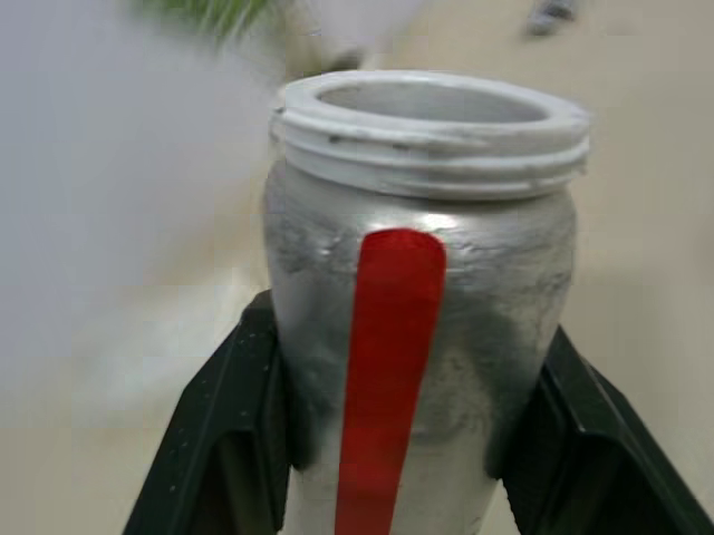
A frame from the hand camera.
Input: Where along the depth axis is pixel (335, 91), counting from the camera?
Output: approx. 0.072 meters
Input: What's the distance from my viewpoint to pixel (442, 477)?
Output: approx. 0.067 meters
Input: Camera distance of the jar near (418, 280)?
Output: approx. 0.054 meters
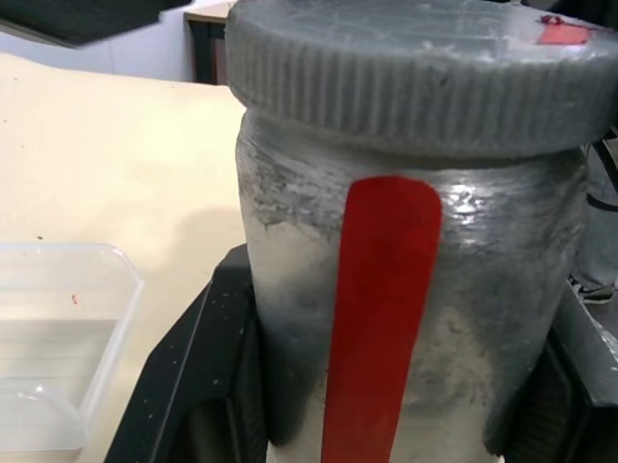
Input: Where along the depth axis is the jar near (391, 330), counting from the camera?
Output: approx. 0.058 meters
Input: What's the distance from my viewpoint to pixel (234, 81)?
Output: approx. 0.061 meters
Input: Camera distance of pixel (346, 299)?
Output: approx. 0.058 meters
